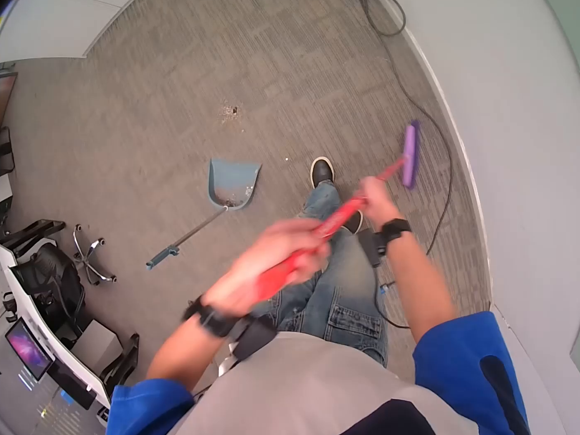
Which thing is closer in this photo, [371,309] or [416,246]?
[416,246]

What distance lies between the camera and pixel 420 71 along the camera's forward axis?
3.015 feet

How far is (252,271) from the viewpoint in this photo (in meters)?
0.252

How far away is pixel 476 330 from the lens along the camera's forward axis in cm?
22.4

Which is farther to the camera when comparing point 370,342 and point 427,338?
point 370,342

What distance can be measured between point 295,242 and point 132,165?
151.1 cm

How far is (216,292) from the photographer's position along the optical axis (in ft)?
0.840

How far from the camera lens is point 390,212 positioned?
425 mm

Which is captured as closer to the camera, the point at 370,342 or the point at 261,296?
the point at 261,296

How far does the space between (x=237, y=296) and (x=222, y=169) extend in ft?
3.563

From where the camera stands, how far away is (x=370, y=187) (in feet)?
1.547

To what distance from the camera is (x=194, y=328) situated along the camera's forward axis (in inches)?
10.06

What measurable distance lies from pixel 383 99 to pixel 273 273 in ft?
3.459

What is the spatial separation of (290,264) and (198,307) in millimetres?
115

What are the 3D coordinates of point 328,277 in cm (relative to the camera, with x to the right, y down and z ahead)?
(9.7, 15.2, 62.5)

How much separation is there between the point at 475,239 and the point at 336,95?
3.384 ft

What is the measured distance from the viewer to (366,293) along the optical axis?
0.535 m

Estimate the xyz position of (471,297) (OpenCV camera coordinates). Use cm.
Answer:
(109.2, 47.2, 119.8)

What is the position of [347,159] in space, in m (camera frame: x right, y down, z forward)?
(0.261, -0.272, 1.131)

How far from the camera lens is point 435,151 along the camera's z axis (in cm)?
103.5

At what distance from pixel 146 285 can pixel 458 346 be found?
6.661 ft

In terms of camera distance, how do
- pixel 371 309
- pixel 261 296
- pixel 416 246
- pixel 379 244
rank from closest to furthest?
1. pixel 261 296
2. pixel 416 246
3. pixel 379 244
4. pixel 371 309

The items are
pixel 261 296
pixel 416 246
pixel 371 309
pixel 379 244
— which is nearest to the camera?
pixel 261 296
